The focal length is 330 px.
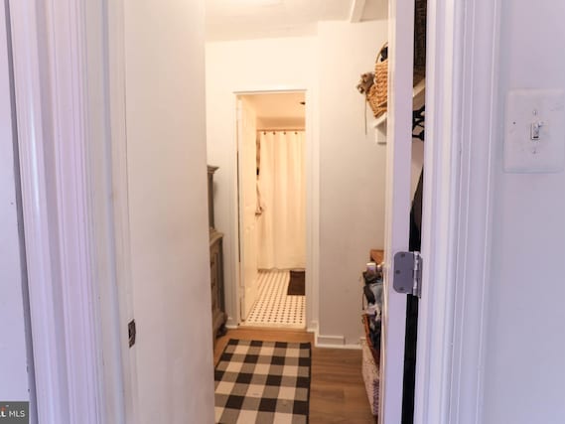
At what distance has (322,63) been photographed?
2.46 metres

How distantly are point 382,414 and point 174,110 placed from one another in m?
1.12

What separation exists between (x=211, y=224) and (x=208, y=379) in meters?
1.57

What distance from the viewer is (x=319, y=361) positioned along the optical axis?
2.44m

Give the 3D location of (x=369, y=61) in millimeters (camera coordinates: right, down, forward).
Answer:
(638, -1103, 2431)

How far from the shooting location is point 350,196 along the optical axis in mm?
2548

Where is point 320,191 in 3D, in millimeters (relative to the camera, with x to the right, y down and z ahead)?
(291, -161, 2565)

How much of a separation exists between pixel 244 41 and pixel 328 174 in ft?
4.26

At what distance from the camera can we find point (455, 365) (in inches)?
23.5

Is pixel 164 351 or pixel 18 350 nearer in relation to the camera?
pixel 18 350

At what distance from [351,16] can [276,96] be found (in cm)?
133

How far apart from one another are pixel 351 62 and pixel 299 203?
2.42 metres

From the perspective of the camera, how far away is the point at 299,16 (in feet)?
7.63

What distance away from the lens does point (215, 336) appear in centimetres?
271

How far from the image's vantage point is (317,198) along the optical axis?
2.72m

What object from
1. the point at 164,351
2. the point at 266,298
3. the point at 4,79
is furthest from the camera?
the point at 266,298

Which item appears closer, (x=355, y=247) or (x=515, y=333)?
(x=515, y=333)

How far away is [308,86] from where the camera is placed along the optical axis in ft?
8.86

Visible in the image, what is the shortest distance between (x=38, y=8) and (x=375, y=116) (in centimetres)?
199

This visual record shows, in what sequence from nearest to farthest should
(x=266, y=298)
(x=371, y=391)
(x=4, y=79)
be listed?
(x=4, y=79) → (x=371, y=391) → (x=266, y=298)

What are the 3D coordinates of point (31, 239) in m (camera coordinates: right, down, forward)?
(-0.45, 0.05, 0.59)

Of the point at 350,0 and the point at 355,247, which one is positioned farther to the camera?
the point at 355,247

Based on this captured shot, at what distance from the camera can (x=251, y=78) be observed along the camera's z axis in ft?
8.98
